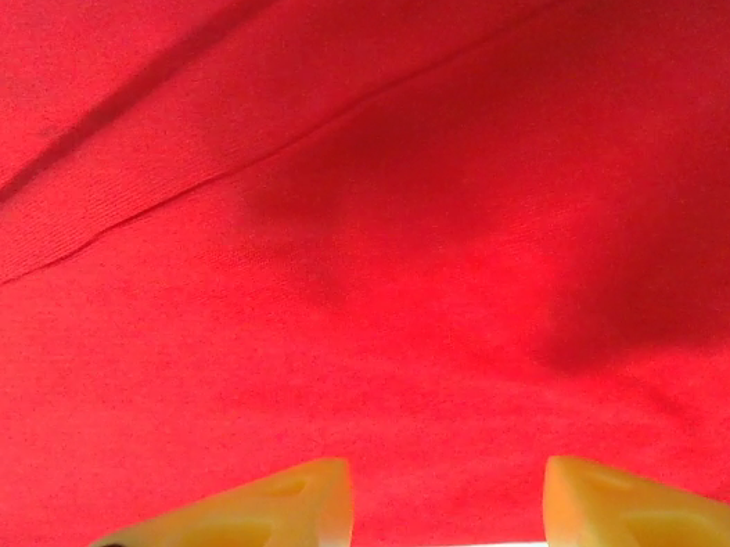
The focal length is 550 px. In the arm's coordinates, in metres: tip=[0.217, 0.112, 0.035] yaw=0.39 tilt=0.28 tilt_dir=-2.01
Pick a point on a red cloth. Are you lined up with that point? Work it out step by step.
Red cloth: at (445, 216)
Going straight down, the gripper lands at: (471, 372)
Gap right in the image ≈ -0.005 m
Gap up in the image ≈ 0.037 m
Image right, in the arm's axes = (cos(yaw), sin(yaw)) = (cos(0.39), sin(0.39)) = (0.925, 0.380)
Image up, in the arm's axes = (-sin(yaw), cos(yaw)) = (-0.380, 0.925)
Move = gap right · image right + gap up · image up = -0.005 · (0.925, 0.380) + 0.037 · (-0.380, 0.925) = (-0.019, 0.032) m
New position = tip + move = (0.217, 0.112) + (-0.019, 0.032) = (0.198, 0.144) m
Length of the move = √((-0.019)² + 0.032²) = 0.037 m
Lined up (within 0.02 m)? 0.037 ≥ 0.02, so no
